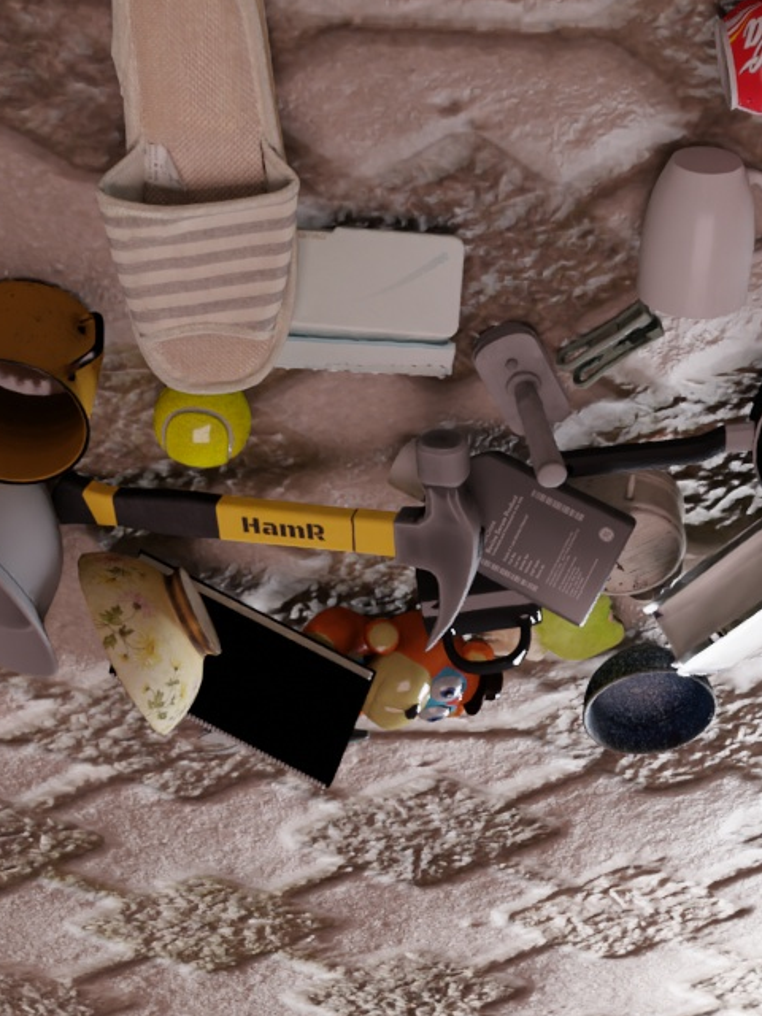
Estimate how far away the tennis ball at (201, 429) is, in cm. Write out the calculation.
Endpoints: (152, 424), (251, 424)
Real size ~ 6.7 cm
Size in pixels = 251 - 152 = 99 px
Focal length ~ 1460 px
Depth = focal length * real size / size in pixels = 1460 * 6.7 / 99 = 98.8 cm
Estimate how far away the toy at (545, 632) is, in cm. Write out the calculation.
Endpoints: (492, 654), (618, 619)
Real size ~ 10.6 cm
Size in pixels = sqrt((618 - 492)**2 + (654 - 619)**2) = 131 px
Depth = focal length * real size / size in pixels = 1460 * 10.6 / 131 = 118.1 cm
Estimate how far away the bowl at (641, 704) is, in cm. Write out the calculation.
Endpoints: (583, 698), (715, 699)
Real size ~ 11.3 cm
Size in pixels = sqrt((715 - 583)**2 + (699 - 698)**2) = 132 px
Depth = focal length * real size / size in pixels = 1460 * 11.3 / 132 = 125.0 cm
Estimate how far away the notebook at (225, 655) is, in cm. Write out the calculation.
Endpoints: (77, 564), (360, 716)
Real size ~ 25.6 cm
Size in pixels = sqrt((360 - 77)**2 + (716 - 564)**2) = 321 px
Depth = focal length * real size / size in pixels = 1460 * 25.6 / 321 = 116.4 cm
